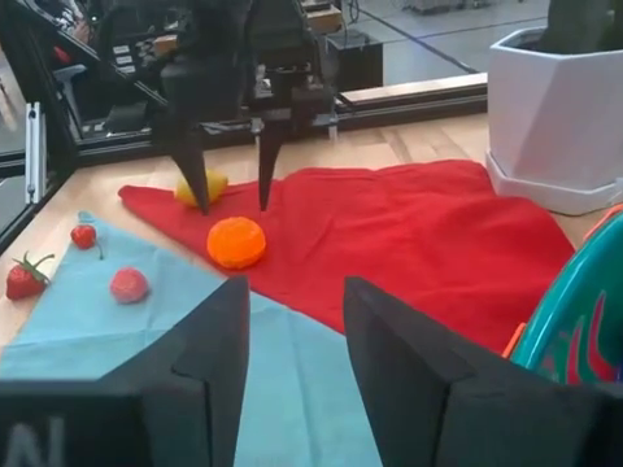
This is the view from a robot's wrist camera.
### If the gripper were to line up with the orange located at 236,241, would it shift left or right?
left

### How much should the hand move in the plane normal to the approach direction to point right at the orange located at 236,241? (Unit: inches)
left 1.2 in; down 3.3 in

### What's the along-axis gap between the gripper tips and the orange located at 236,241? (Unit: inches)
9.9 in

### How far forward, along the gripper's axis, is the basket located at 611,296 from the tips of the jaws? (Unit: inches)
4.3 in

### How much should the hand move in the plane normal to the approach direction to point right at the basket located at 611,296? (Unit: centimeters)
right 18.5 cm; down 6.0 cm

